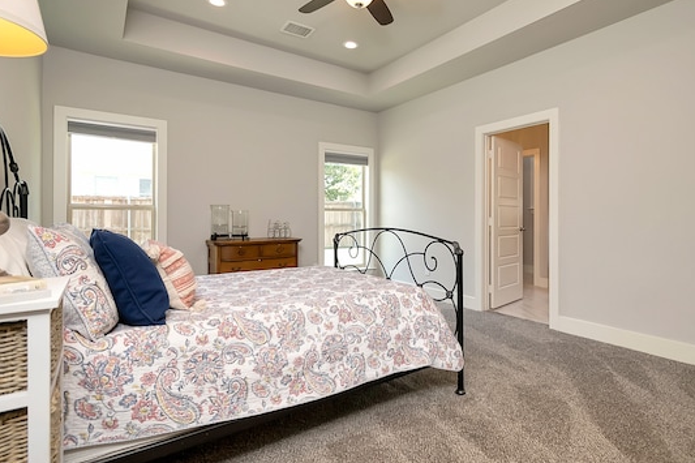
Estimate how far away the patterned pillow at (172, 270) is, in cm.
183.9
